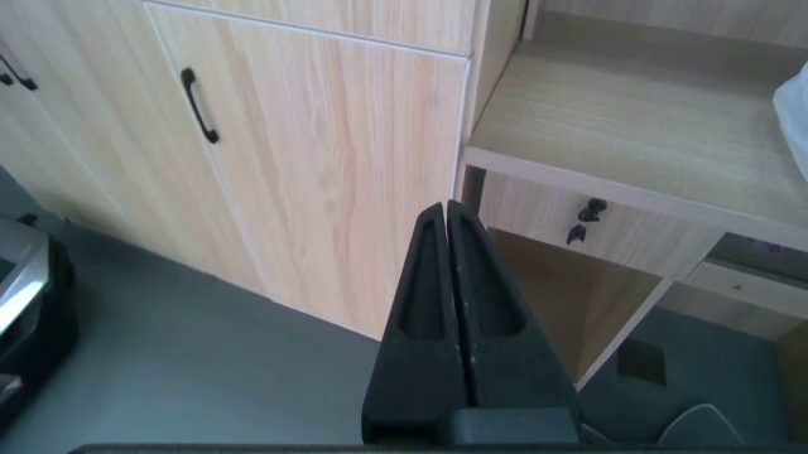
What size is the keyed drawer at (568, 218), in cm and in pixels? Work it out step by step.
Real size ≈ 28.3 cm
Opposite edges: (482, 194), (703, 256)
Size in the image = √((703 - 482)² + (256 - 194)²) = 230 px
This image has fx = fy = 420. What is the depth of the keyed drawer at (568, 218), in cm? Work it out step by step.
Distance from the camera = focal length · real size / size in the image = 420 · 28.3 / 230 = 51.7 cm
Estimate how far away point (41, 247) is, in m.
0.912
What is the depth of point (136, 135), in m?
0.714
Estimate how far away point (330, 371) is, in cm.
89.8
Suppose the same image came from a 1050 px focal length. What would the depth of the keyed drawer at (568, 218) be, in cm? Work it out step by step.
Distance from the camera = focal length · real size / size in the image = 1050 · 28.3 / 230 = 129.2 cm
